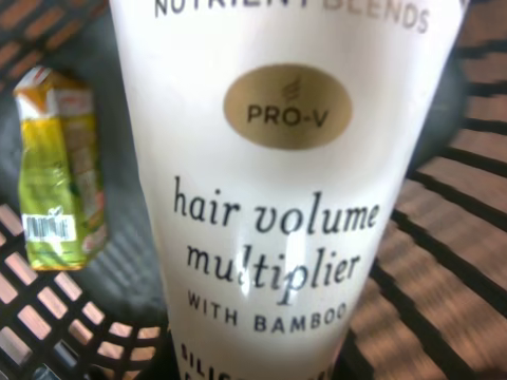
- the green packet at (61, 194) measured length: 139 millimeters
